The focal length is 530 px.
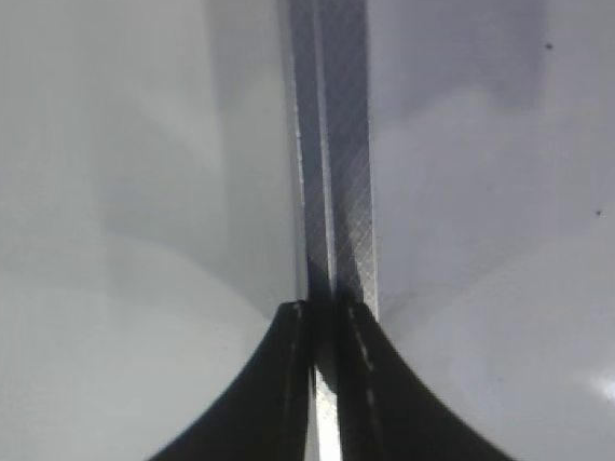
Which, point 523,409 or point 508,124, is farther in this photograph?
point 523,409

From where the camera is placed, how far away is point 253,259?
0.382 feet

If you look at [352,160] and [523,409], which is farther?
[523,409]

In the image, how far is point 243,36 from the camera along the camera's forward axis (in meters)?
0.100

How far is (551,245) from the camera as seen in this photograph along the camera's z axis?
0.382 ft

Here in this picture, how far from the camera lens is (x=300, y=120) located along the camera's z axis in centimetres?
10.4

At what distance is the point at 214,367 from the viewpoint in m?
0.126

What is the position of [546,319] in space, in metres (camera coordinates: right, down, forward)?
(0.054, 0.020, 0.122)

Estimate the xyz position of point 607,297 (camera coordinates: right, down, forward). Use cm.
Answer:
(6.8, 1.5, 12.2)

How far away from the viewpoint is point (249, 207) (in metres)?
0.110

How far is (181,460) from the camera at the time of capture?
0.214 feet

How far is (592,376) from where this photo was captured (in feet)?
0.419

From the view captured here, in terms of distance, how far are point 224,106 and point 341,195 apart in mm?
29

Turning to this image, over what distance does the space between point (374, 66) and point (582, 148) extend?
0.157ft

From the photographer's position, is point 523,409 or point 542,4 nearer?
point 542,4

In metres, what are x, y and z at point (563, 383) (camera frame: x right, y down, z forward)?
(0.060, 0.036, 0.128)

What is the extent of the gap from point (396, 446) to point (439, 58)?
7.1cm

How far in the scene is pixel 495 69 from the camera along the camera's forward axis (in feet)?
0.343

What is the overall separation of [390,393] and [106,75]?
80 mm

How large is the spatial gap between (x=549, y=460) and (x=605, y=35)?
3.95 inches
